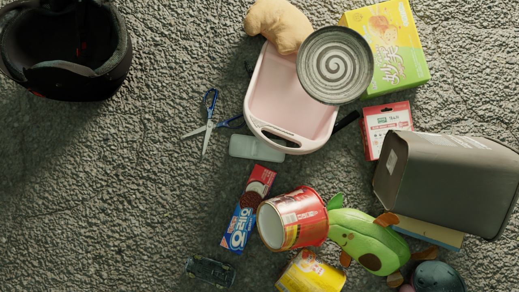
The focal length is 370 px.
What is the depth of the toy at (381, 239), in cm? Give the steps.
Opposite edges: (326, 207), (437, 255)
True size ≈ 26.2 cm
Size in pixels = √((437 − 326)² + (255 − 207)²) = 121 px
Depth = focal length × true size ÷ size in pixels = 370 × 26.2 ÷ 121 = 80.1 cm
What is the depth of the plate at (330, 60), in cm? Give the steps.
Opposite edges: (334, 25), (334, 105)
True size ≈ 18.1 cm
Size in pixels = 105 − 25 = 80 px
Depth = focal length × true size ÷ size in pixels = 370 × 18.1 ÷ 80 = 83.7 cm
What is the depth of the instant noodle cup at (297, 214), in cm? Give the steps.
Opposite edges: (256, 218), (328, 218)
True size ≈ 15.7 cm
Size in pixels = 328 − 256 = 72 px
Depth = focal length × true size ÷ size in pixels = 370 × 15.7 ÷ 72 = 80.7 cm
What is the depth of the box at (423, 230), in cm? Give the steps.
Opposite edges: (390, 226), (460, 249)
True size ≈ 16.9 cm
Size in pixels = √((460 − 390)² + (249 − 226)²) = 74 px
Depth = focal length × true size ÷ size in pixels = 370 × 16.9 ÷ 74 = 84.5 cm
